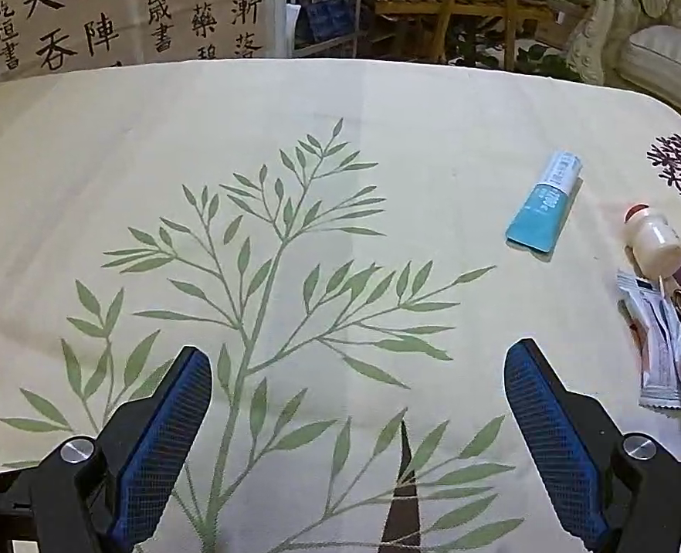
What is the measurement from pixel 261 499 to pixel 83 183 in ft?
0.684

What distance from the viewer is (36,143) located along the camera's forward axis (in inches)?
11.06

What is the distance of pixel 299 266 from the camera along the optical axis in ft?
0.683

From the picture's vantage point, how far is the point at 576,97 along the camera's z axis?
35.1 cm

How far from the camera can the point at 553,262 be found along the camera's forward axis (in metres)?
0.214

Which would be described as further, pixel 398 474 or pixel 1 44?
pixel 1 44

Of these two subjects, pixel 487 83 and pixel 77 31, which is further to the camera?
pixel 77 31

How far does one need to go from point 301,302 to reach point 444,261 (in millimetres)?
68

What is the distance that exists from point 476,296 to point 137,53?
839mm

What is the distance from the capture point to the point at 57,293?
0.619 ft

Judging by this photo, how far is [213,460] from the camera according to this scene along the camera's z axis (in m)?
0.145

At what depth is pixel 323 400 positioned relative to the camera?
163 mm

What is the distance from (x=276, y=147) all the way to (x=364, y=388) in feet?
0.546

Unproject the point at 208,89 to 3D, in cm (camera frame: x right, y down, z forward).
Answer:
(-10.3, -14.1, 33.3)

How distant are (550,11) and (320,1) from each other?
26.49 inches

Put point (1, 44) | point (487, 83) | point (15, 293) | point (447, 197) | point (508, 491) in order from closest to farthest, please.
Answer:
point (508, 491) → point (15, 293) → point (447, 197) → point (487, 83) → point (1, 44)

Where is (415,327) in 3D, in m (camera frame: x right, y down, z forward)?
(0.030, 0.020, 0.187)

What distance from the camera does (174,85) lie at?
1.113 ft

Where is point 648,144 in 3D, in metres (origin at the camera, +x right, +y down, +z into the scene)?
(0.239, -0.097, 0.301)

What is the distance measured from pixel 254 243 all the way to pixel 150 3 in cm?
76.6

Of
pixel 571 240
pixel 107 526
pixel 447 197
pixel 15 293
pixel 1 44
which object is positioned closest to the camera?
pixel 107 526

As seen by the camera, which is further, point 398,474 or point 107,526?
point 398,474

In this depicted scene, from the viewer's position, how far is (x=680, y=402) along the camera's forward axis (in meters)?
0.154
